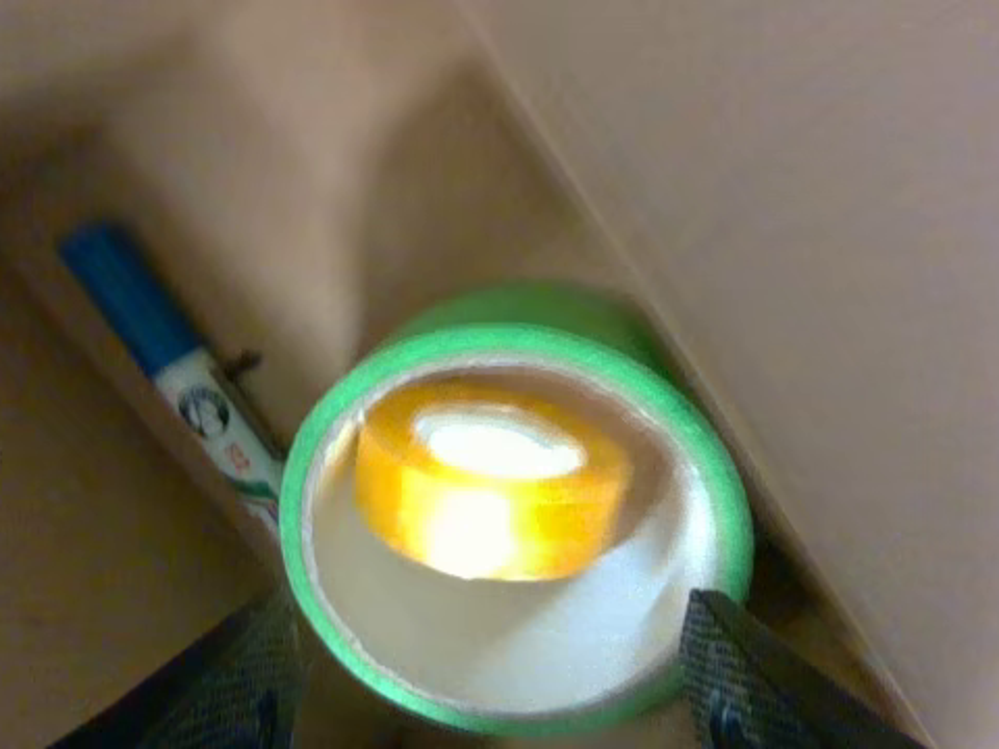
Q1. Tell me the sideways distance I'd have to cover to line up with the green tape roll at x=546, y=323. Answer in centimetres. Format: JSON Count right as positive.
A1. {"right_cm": 1.0}

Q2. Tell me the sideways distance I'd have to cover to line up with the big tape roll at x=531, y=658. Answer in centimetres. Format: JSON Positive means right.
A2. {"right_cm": 0.9}

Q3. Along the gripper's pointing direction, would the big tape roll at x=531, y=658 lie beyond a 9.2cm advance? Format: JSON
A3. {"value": false}

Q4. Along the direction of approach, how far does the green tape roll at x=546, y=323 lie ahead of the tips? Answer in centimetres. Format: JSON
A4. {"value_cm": 5.4}

